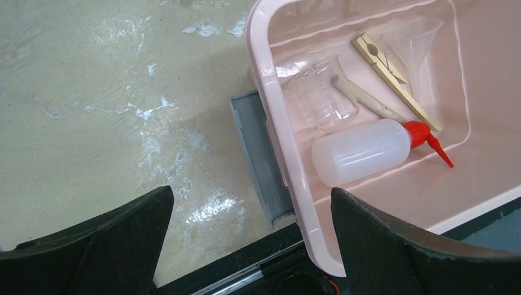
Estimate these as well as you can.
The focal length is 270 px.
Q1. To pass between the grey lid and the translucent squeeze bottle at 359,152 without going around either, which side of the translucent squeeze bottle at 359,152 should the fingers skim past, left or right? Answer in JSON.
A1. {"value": "left"}

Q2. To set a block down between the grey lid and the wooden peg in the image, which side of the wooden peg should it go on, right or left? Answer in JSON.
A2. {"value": "left"}

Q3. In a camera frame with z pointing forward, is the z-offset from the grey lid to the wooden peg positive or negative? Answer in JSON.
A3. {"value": "positive"}

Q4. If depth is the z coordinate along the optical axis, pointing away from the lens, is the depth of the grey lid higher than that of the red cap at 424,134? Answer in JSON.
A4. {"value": "no"}

